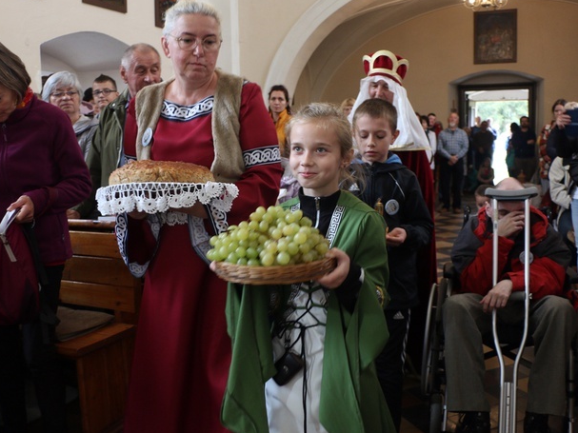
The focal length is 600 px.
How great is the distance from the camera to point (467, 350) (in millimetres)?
2581

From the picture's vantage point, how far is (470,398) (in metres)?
2.53

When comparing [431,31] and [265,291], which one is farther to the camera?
[431,31]

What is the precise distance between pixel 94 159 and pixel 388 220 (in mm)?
1774

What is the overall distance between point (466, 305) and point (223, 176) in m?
1.28

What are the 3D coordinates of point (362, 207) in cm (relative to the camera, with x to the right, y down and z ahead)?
(23, -3, 191)

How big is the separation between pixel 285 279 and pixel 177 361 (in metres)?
0.83

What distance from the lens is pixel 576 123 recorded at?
4.94 meters

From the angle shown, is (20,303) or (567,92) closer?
(20,303)

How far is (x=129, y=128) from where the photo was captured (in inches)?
87.4

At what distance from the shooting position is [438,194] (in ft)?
41.1

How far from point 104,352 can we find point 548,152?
14.7ft

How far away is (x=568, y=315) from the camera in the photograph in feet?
8.30

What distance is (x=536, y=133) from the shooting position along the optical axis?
16.0 meters

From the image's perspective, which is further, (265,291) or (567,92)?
(567,92)

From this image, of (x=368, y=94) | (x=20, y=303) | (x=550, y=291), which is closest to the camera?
(x=20, y=303)

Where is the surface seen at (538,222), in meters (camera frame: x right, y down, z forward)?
(1.18, 0.03, 2.84)

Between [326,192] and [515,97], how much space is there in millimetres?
18590

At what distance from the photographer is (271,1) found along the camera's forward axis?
10.1 meters

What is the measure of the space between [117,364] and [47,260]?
27.5 inches

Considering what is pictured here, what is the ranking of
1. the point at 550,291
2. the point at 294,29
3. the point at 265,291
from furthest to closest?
the point at 294,29, the point at 550,291, the point at 265,291

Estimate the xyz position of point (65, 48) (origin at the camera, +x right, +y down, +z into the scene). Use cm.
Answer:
(-357, -269, 945)

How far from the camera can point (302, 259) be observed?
156 centimetres
